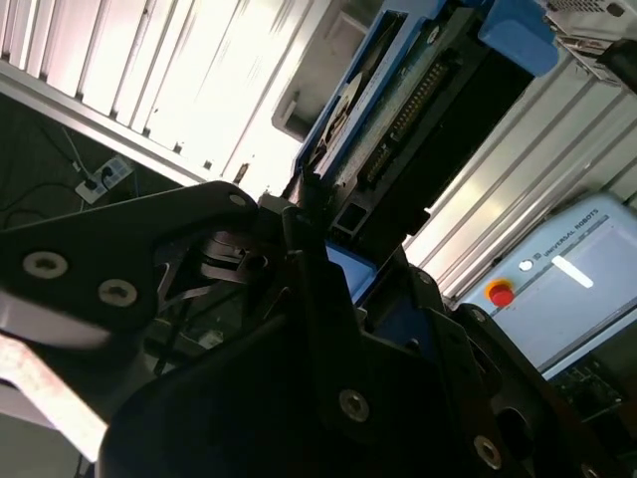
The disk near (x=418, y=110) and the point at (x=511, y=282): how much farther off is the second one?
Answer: 16.7 inches.
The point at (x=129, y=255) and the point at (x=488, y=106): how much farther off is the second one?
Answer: 1.1 inches.
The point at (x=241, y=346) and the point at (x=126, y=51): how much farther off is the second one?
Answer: 13.8 inches.
